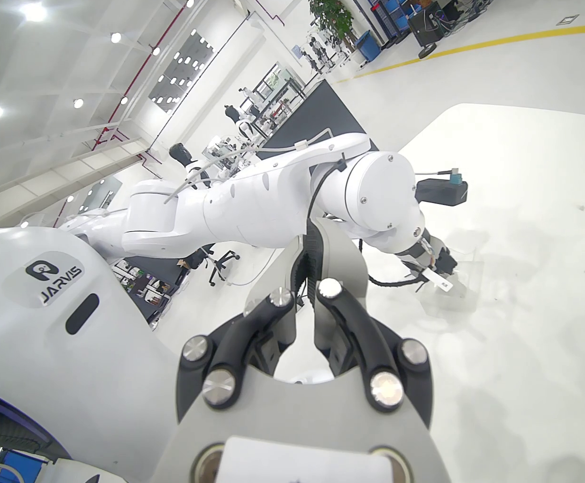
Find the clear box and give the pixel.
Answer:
[459,290]

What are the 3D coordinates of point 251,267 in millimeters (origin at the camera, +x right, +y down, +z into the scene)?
(-427, 289, 2659)

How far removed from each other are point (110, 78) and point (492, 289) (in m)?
6.523

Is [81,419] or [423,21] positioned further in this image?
[423,21]

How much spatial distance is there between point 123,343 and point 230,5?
7128 millimetres

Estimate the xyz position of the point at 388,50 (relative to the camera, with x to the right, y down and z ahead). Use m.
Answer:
(1.941, -3.830, 4.195)

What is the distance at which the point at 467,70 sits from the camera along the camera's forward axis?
6.201 ft

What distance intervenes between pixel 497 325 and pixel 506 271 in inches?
3.36

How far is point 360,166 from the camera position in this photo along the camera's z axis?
197mm

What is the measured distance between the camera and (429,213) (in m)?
0.494

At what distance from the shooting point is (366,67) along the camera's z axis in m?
4.559

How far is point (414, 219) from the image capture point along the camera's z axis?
0.811ft

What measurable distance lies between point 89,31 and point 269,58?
3.566 metres

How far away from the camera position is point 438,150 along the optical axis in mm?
589

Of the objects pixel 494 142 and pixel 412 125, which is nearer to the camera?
pixel 494 142

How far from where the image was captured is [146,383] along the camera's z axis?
376 mm

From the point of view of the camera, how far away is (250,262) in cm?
280.3

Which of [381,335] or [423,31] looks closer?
[381,335]
